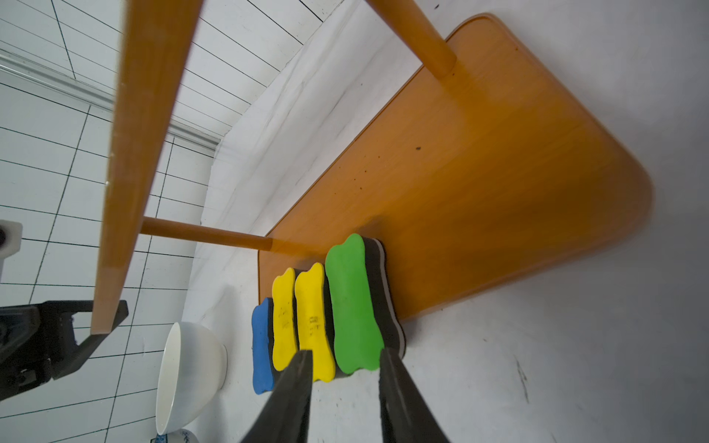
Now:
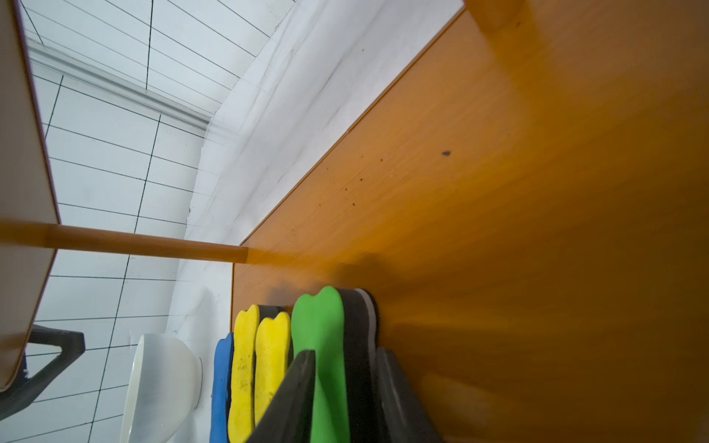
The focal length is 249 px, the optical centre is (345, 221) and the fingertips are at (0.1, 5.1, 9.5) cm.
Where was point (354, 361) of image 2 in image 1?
[373, 276]
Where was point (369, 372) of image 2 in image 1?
[382, 283]
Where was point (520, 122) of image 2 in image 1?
[458, 126]
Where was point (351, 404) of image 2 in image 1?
[373, 298]
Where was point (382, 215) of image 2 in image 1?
[381, 191]
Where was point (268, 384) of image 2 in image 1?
[309, 312]
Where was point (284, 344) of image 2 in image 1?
[320, 282]
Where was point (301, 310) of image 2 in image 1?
[332, 256]
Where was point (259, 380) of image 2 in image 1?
[300, 313]
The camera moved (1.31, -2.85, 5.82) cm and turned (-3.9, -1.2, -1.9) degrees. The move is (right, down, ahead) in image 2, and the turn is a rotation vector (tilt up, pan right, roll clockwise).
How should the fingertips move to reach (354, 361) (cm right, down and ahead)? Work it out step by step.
Match in image 1: (373, 276)
Lens distortion: small
Without the rotation = (373, 276) rotated by (3.9, 1.2, 1.9) degrees = (376, 260)
Parallax in y = 260 - 361 = -101 px
Pixels from centre = 260 - 221 = 39 px
Depth = (focal length · move down - pixels from centre · move ahead) / parallax = (249 · (-2.85) - 39 · 5.82) / (-101) = (-709.65 - 226.98) / (-101) = -936.63 / (-101) = 9.3 cm
Right of the camera ≈ 0.3 cm
Down from the camera ≈ 4.9 cm
From the fingertips = (right, down, depth) - fingertips = (0.3, 4.9, 9.3) - (0.1, 5.1, 9.5) = (0.2, -0.2, -0.2) cm
Between the fingers? yes
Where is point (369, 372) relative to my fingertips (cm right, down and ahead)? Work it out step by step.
Match in image 1: (382, 283)
Lens distortion: small
Without the rotation = (382, 283) rotated by (3.9, 1.2, 1.9) degrees = (385, 267)
Parallax in y = 267 - 372 = -105 px
Pixels from centre = 267 - 221 = 46 px
Depth = (focal length · move down - pixels from centre · move ahead) / parallax = (249 · (-2.85) - 46 · 5.82) / (-105) = (-709.65 - 267.72) / (-105) = -977.37 / (-105) = 9.3 cm
Right of the camera ≈ 0.9 cm
Down from the camera ≈ 5.3 cm
From the fingertips = (right, down, depth) - fingertips = (0.9, 5.3, 9.3) - (0.1, 5.1, 9.5) = (0.8, 0.2, -0.2) cm
Between the fingers? yes
